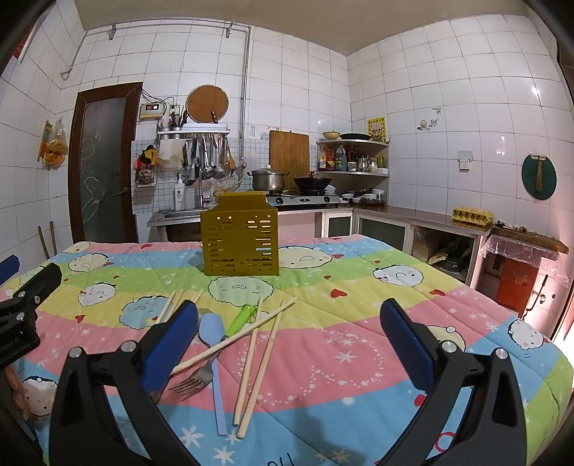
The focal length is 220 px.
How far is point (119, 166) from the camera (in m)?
1.32
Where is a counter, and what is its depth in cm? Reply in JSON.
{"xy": [430, 218], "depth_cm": 128.1}
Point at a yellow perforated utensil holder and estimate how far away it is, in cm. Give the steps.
Pixel: (241, 238)
Endpoints: (200, 234), (277, 233)
Apparent span = √((277 − 200)² + (234 − 233)²) = 77 px
Actual span ≈ 15.1 cm
Depth = focal length × actual span ÷ apparent span = 220 × 15.1 ÷ 77 = 43.1 cm
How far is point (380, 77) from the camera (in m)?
1.81
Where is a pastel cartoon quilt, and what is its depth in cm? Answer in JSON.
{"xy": [358, 358], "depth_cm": 19.7}
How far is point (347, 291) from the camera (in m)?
0.34
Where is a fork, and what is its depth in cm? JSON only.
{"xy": [191, 384], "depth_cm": 15.9}
